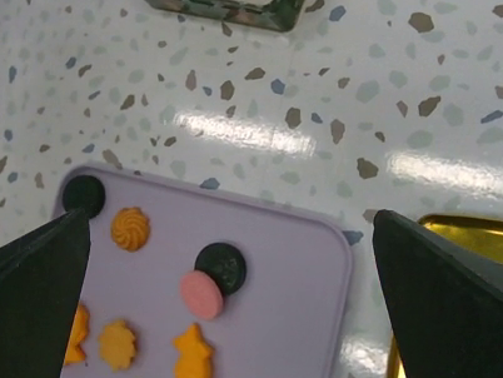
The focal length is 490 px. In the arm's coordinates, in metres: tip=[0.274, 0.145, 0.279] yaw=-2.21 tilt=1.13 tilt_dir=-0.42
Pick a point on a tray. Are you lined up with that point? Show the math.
Tray: pixel (308, 279)
Going straight down, the gripper lands at: (376, 249)
Error right in the image ≈ -0.056 m
Error up in the image ≈ -0.023 m
Image right, in the arm's axes = (cos(yaw), sin(yaw)) = (cos(-2.21), sin(-2.21)) = (-0.597, -0.803)
Image up, in the arm's axes = (-sin(yaw), cos(yaw)) = (0.803, -0.597)
Move = error right × image right + error up × image up = -0.056 × (-0.597, -0.803) + (-0.023) × (0.803, -0.597) = (0.015, 0.059) m
New position = tip + move = (0.274, 0.145) + (0.015, 0.059) = (0.289, 0.204) m
Length of the move = √(0.015² + 0.059²) = 0.061 m
Lined up (within 0.02 m)? 0.061 ≥ 0.02, so no
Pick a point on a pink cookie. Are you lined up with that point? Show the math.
Pink cookie: pixel (202, 294)
Going straight down, the gripper lands at: (376, 249)
Error right in the image ≈ -0.143 m
Error up in the image ≈ -0.035 m
Image right, in the arm's axes = (cos(yaw), sin(yaw)) = (cos(-2.21), sin(-2.21)) = (-0.597, -0.803)
Image up, in the arm's axes = (-sin(yaw), cos(yaw)) = (0.803, -0.597)
Move = error right × image right + error up × image up = -0.143 × (-0.597, -0.803) + (-0.035) × (0.803, -0.597) = (0.057, 0.136) m
New position = tip + move = (0.274, 0.145) + (0.057, 0.136) = (0.331, 0.281) m
Length of the move = √(0.057² + 0.136²) = 0.147 m
Lined up (within 0.02 m)? 0.147 ≥ 0.02, so no
